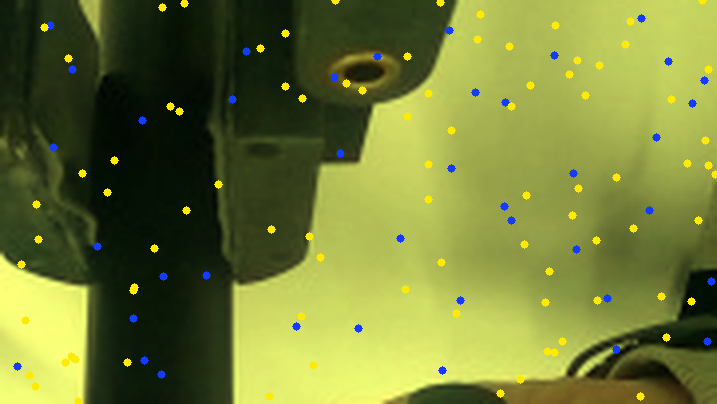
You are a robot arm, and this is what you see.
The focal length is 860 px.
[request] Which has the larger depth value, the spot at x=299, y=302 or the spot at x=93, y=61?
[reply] The spot at x=299, y=302
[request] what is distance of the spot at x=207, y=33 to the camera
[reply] ~9.0 cm
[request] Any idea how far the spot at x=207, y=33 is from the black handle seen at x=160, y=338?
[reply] ~3.2 cm
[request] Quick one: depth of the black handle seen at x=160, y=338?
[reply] ~7.8 cm
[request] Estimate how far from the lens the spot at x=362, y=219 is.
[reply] ~26.6 cm
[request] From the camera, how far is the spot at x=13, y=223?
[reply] ~8.1 cm
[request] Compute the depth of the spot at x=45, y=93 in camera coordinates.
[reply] ~7.4 cm
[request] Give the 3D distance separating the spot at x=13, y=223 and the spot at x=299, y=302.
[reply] ~22.6 cm
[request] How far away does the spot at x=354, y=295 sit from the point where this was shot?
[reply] ~30.2 cm
